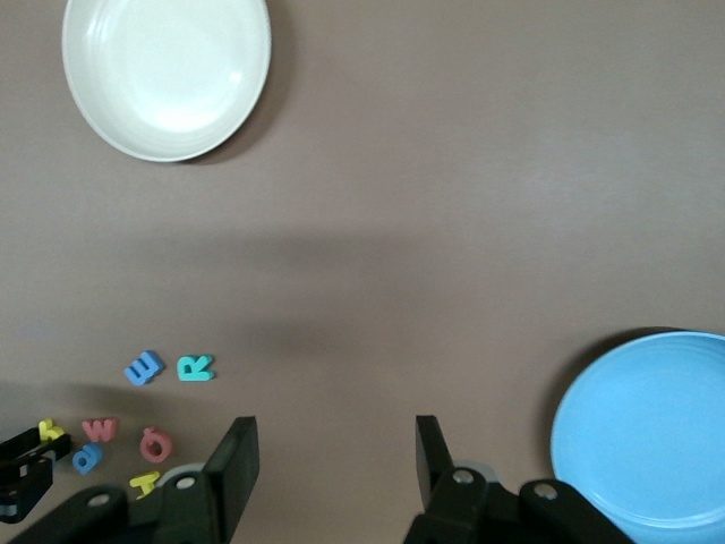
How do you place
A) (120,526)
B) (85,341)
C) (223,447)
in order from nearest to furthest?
(120,526) → (223,447) → (85,341)

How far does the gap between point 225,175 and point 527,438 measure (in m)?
0.371

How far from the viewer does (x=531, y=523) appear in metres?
0.100

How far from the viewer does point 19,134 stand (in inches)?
17.55

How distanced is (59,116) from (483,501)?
20.38 inches

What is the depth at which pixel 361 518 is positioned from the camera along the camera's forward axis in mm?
436

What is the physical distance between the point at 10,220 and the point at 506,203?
50.5cm

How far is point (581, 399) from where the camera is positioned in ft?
1.219

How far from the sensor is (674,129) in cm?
34.7

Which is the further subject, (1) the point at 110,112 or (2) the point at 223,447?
(1) the point at 110,112

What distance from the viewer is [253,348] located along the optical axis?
17.01 inches

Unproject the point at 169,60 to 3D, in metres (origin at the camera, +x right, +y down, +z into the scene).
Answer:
(-0.183, -0.199, 0.406)

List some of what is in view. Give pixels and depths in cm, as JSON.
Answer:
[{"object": "blue plate", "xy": [646, 431], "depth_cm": 37.1}]

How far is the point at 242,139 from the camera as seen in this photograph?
1.337ft

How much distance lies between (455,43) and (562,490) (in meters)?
0.360

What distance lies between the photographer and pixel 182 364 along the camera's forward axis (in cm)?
44.1

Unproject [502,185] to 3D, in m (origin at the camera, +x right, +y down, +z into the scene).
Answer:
(0.117, -0.076, 0.374)

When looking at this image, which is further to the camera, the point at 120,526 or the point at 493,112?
the point at 493,112
